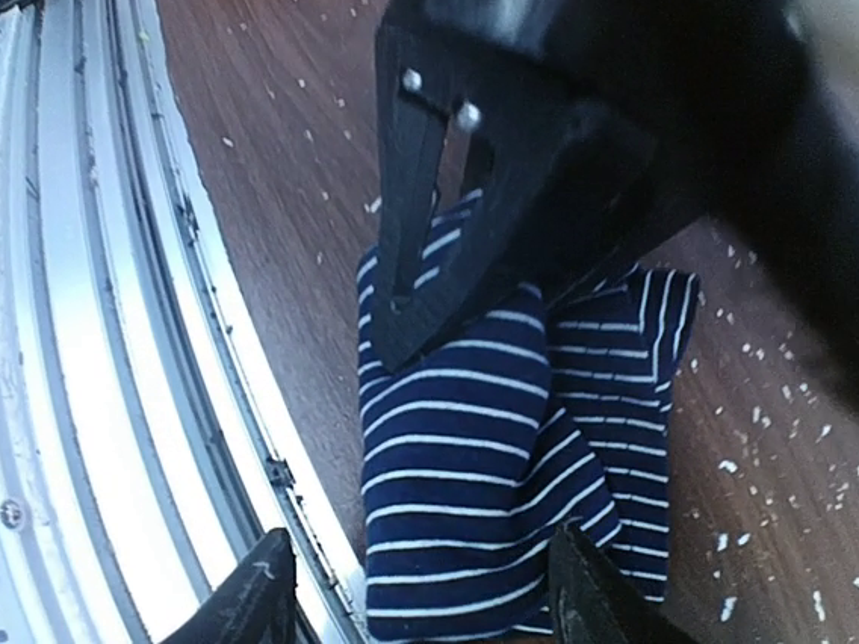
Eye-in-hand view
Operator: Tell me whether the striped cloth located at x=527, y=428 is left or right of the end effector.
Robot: right
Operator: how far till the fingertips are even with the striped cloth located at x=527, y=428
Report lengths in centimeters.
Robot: 1.6 cm
